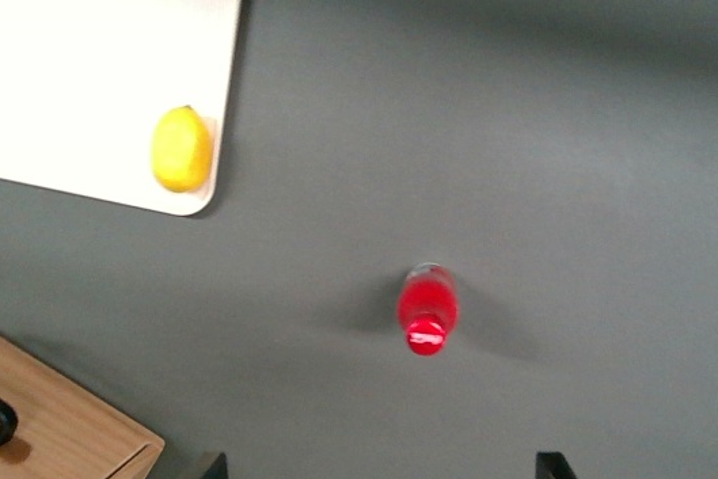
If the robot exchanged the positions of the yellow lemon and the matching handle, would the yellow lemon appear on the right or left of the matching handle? left
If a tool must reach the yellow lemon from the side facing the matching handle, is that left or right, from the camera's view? left
